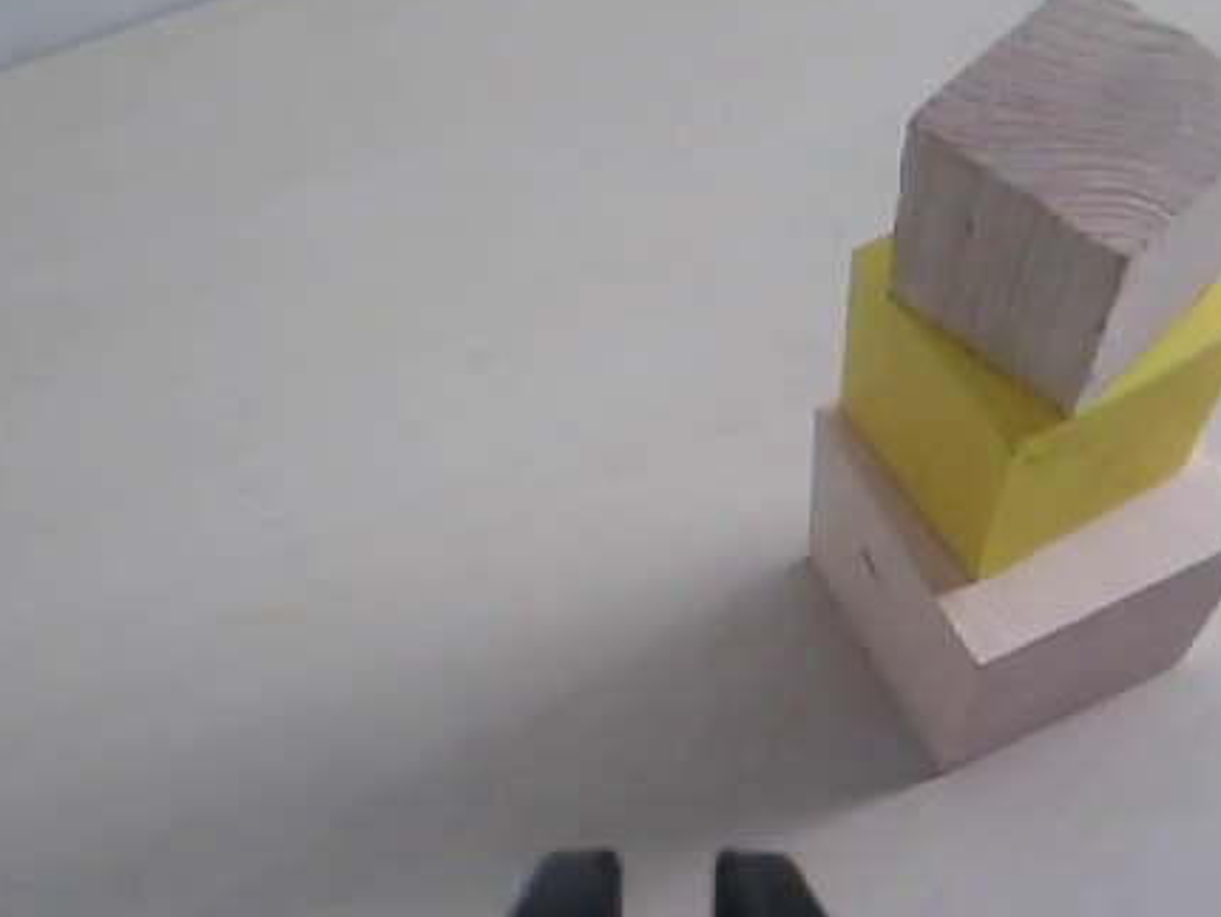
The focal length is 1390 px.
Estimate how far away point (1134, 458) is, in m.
0.317
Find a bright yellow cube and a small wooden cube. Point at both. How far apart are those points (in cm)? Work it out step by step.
Bright yellow cube: at (1006, 475), depth ≈ 28.8 cm
Small wooden cube: at (1088, 166), depth ≈ 24.5 cm
Gap in the image plane ≈ 5.1 cm
Depth gap = 28.8 - 24.5 = 4.3 cm
Total distance = √(gap in the image plane² + depth gap²) = √(5.1² + 4.3²) = 6.7 cm
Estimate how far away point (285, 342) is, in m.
0.482
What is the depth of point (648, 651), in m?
0.416
